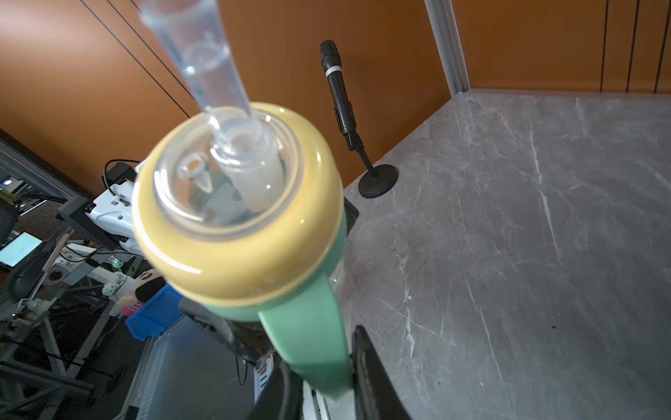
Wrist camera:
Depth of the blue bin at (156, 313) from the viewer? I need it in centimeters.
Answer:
Roughly 76.0 cm
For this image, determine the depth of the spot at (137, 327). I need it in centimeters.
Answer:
Roughly 75.7 cm
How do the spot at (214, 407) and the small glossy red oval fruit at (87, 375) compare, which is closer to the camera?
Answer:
Small glossy red oval fruit not found
